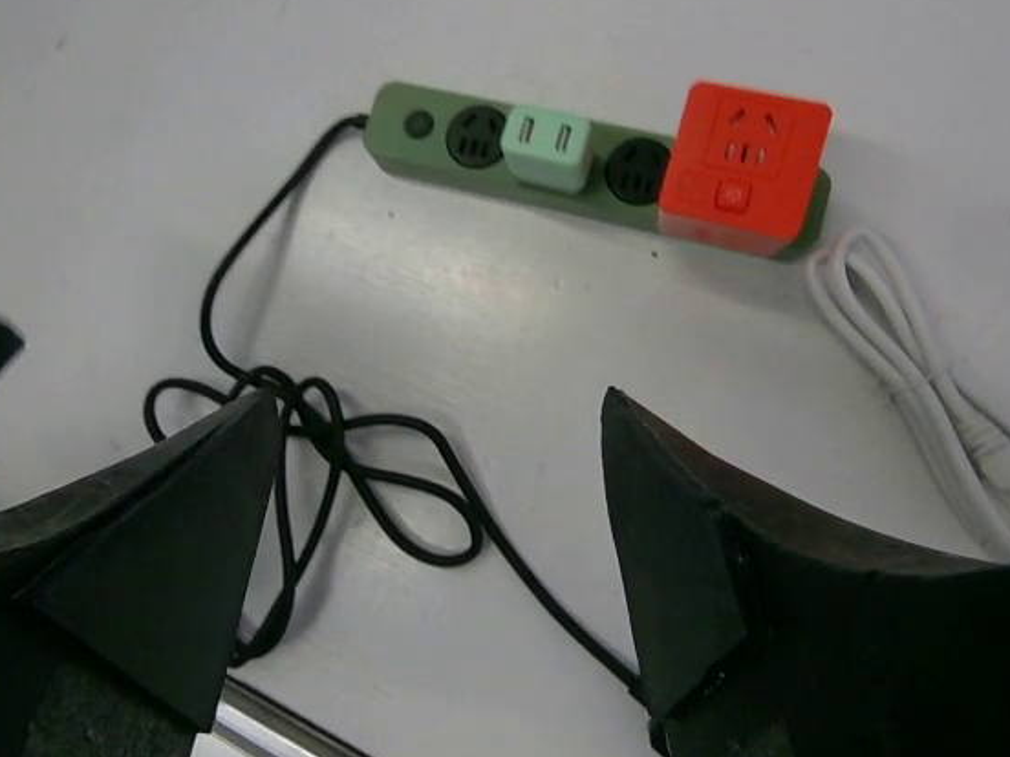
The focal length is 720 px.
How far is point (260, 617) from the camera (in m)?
0.410
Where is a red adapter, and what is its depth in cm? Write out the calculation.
Pixel: (745, 159)
Endpoints: (674, 152), (814, 186)
Size in pixels = sqrt((814 - 674)^2 + (186 - 152)^2) = 144 px
Real size ≈ 5.9 cm
Depth = focal length * real size / size in pixels = 720 * 5.9 / 144 = 29.5 cm
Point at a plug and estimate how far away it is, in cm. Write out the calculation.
Pixel: (546, 141)
Endpoints: (502, 138), (591, 159)
Size in pixels = sqrt((591 - 502)^2 + (159 - 138)^2) = 91 px
Real size ≈ 4.3 cm
Depth = focal length * real size / size in pixels = 720 * 4.3 / 91 = 34.0 cm
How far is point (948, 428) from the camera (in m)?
0.331
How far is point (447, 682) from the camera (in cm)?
38.6
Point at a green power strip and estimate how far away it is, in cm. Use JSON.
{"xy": [412, 117], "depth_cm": 40.7}
